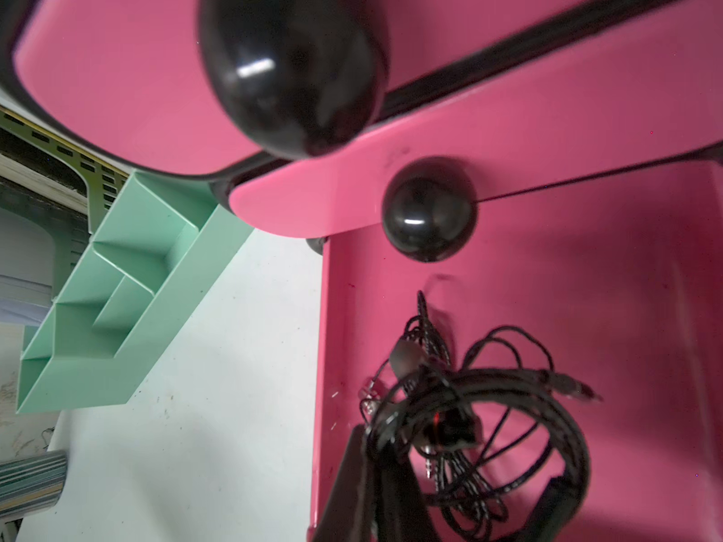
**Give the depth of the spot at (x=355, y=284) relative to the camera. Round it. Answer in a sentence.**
The picture puts the spot at (x=355, y=284) at a depth of 19 cm.

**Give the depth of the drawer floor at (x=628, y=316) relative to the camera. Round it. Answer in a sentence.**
The picture puts the drawer floor at (x=628, y=316) at a depth of 13 cm.

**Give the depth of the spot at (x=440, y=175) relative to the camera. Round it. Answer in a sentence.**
The picture puts the spot at (x=440, y=175) at a depth of 9 cm.

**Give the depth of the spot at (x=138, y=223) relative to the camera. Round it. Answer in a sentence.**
The picture puts the spot at (x=138, y=223) at a depth of 31 cm.

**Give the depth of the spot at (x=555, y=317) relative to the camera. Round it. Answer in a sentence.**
The picture puts the spot at (x=555, y=317) at a depth of 14 cm.

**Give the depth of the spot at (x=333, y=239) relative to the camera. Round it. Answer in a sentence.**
The picture puts the spot at (x=333, y=239) at a depth of 18 cm.

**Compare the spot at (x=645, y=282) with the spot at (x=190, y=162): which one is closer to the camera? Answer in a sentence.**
Of the spot at (x=645, y=282) and the spot at (x=190, y=162), the lower depth value goes to the spot at (x=190, y=162).

